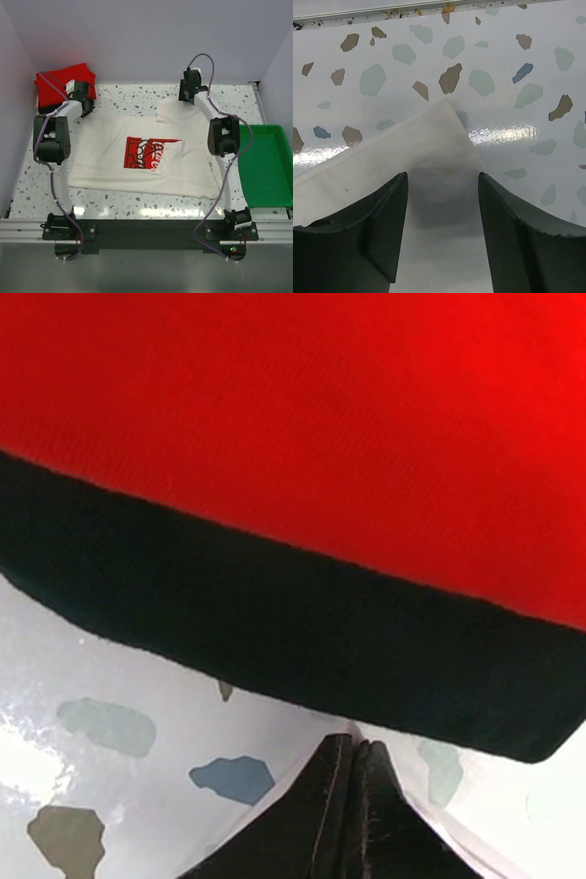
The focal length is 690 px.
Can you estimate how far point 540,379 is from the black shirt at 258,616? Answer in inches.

~2.1 inches

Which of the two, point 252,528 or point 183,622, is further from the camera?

point 183,622

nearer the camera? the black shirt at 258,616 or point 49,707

the black shirt at 258,616

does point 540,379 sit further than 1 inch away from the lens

yes

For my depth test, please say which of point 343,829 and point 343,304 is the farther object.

point 343,829

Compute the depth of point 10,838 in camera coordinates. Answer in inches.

~6.2 inches

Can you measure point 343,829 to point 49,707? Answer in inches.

~3.4 inches

